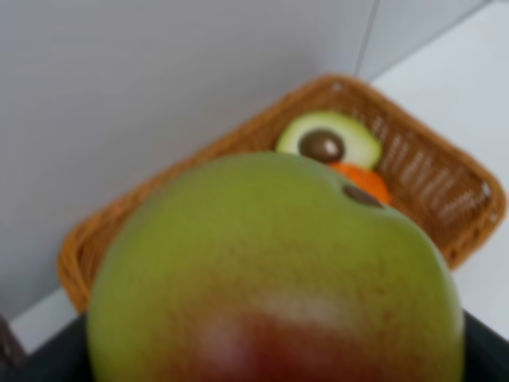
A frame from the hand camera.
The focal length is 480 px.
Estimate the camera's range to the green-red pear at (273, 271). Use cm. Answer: 8 cm
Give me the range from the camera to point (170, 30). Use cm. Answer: 28 cm
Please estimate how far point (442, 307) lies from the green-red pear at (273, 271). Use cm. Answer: 3 cm
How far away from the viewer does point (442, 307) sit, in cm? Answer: 8 cm
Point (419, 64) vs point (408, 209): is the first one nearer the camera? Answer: no
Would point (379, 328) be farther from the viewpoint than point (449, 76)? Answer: no
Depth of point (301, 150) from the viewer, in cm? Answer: 38 cm
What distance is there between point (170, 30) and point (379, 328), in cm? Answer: 25 cm
